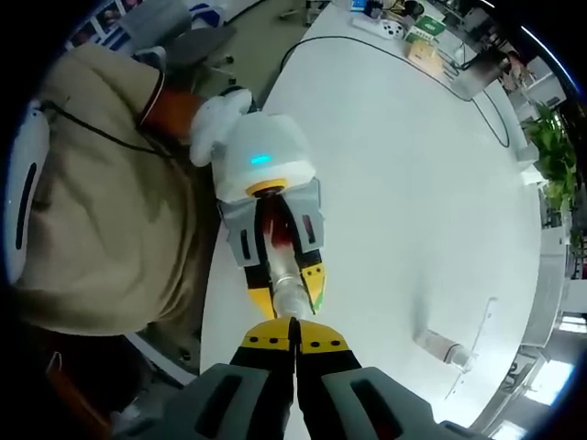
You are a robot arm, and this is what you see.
<question>From the camera, how far is the bottle @ column 291, row 295?
a. 3.6 inches b. 6.5 inches c. 11.6 inches d. 20.9 inches</question>
<answer>b</answer>
<question>I want to know how far the table @ column 440, row 346 is from the camera.
a. 7.2 inches b. 3.8 inches</question>
<answer>a</answer>
<question>Q: distance between the table @ column 440, row 346 and the bottle @ column 291, row 295?
a. 14.0 inches b. 9.1 inches</question>
<answer>b</answer>
<question>Point column 414, row 320 is how far from point column 386, row 300?
a. 2.9 inches b. 1.9 inches c. 1.3 inches</question>
<answer>a</answer>
<question>Point column 332, row 172 from point column 380, row 236, distance?
a. 20.0 inches b. 9.2 inches c. 4.2 inches</question>
<answer>c</answer>
